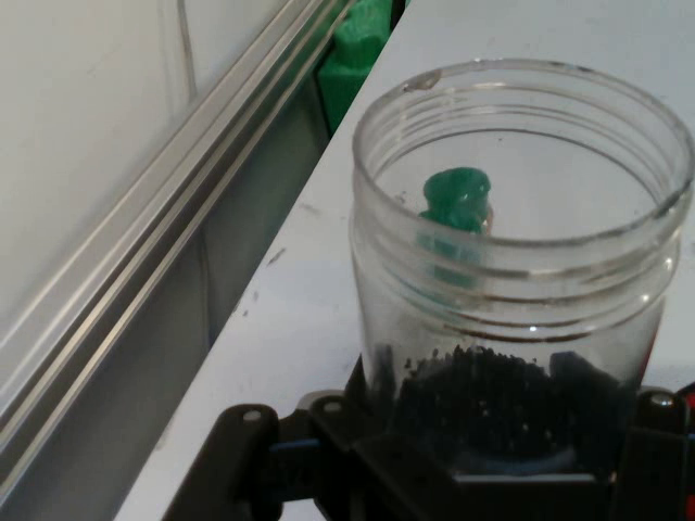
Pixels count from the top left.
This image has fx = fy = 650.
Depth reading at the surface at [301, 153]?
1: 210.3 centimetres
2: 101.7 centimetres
2
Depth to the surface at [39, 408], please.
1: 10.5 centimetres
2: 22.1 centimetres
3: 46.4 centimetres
3
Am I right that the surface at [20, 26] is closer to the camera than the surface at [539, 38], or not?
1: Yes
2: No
1
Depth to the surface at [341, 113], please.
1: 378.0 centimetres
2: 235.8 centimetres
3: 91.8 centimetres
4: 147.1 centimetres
3
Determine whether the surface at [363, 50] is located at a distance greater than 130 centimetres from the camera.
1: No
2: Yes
1
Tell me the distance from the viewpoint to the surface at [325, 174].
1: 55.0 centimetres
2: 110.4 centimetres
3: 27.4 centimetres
1
